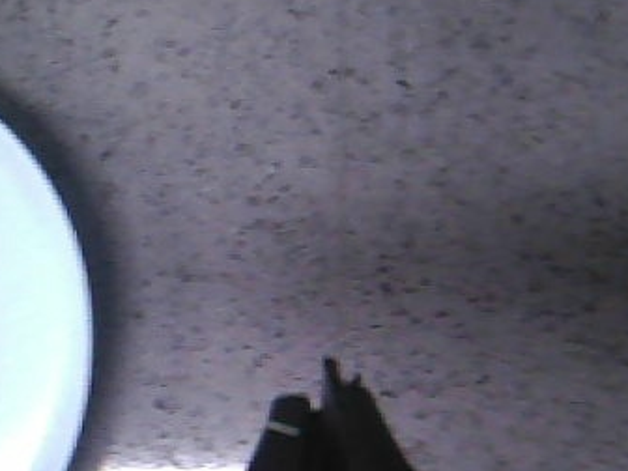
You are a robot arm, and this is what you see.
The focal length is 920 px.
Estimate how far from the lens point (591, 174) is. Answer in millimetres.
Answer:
Its depth is about 278 mm.
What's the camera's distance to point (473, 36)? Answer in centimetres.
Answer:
Its depth is about 28.4 cm.
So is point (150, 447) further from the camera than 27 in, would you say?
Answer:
No
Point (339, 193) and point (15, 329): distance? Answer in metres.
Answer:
Roughly 0.109 m in a straight line.
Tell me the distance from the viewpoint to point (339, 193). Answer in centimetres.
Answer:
28.5 cm, roughly.
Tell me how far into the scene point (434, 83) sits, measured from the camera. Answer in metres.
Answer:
It's about 0.284 m away.
